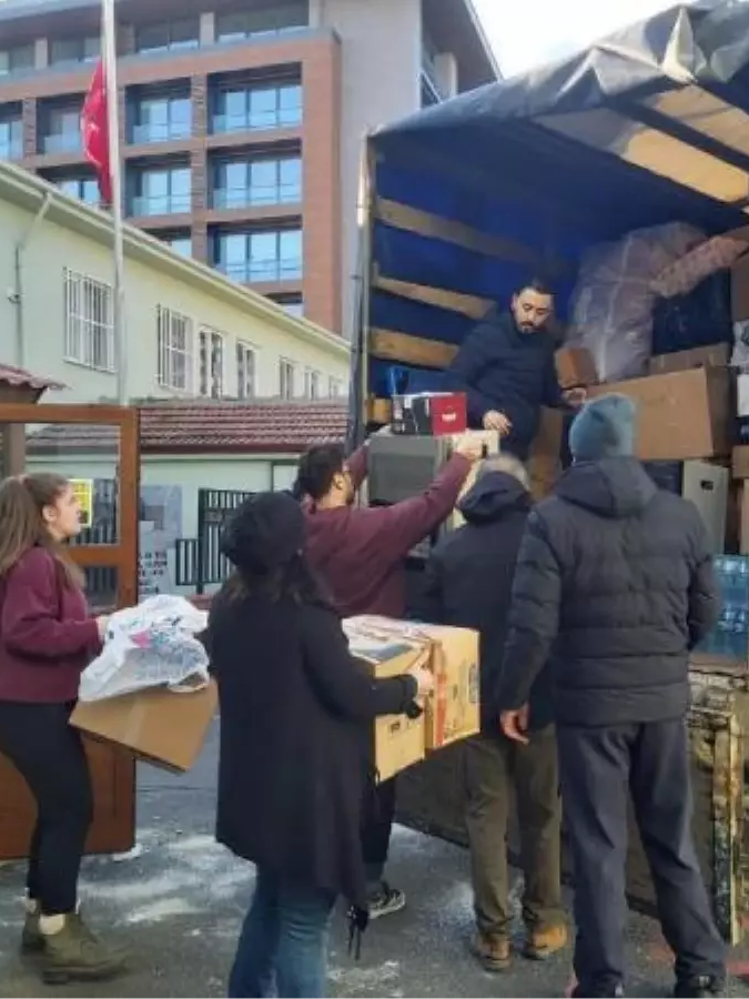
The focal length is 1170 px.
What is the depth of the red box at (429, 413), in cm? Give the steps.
Opposite edges: (391, 415), (467, 413)
True size: about 33.9 cm
Size in pixels = sqrt((467 - 391)^2 + (415 - 413)^2) = 76 px
Distance = focal length * true size / size in pixels = 1170 * 33.9 / 76 = 521.9 cm
